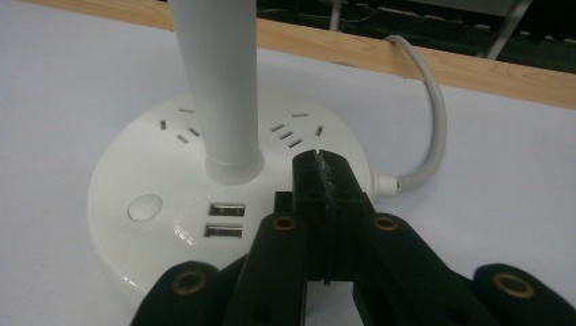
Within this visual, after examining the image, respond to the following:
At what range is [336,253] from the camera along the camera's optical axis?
3.03 inches

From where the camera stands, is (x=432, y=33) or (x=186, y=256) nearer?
(x=186, y=256)

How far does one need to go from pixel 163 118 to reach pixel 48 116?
10.0 centimetres

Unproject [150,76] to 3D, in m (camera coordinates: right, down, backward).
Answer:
(-0.100, -0.063, -0.215)

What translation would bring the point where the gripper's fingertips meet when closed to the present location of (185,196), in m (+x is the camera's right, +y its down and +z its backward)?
(-0.048, 0.006, -0.001)

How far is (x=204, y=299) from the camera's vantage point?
0.05 metres

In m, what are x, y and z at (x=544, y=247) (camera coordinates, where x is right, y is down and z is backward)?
(0.120, 0.040, -0.137)

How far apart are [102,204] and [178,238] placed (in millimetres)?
34

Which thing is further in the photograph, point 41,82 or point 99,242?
point 41,82

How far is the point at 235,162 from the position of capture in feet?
0.37

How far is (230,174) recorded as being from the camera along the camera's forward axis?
0.12 m

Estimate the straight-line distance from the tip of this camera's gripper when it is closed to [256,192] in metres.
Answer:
0.02

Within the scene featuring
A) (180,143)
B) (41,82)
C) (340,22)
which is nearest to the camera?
(180,143)

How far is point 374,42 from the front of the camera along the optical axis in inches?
12.19

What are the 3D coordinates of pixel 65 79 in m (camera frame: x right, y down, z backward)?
(-0.158, -0.059, -0.209)

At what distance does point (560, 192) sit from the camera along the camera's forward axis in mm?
160

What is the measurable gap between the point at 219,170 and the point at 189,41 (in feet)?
0.17

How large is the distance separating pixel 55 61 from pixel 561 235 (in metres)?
0.34

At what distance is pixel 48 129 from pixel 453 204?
0.23 metres

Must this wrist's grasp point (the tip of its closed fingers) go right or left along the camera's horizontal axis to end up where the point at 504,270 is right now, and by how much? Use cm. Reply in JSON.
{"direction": "right", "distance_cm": 3.4}

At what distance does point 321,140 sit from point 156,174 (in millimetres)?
72

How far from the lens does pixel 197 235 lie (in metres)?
0.10

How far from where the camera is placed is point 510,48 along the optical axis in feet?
5.41

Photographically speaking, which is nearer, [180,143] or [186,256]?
[186,256]

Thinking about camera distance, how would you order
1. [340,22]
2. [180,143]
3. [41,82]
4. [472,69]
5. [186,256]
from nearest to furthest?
[186,256]
[180,143]
[41,82]
[472,69]
[340,22]

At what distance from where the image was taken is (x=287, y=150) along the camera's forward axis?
0.13 metres

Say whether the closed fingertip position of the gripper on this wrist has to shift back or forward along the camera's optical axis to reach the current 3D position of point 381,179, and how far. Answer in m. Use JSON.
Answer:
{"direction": "forward", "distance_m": 0.020}
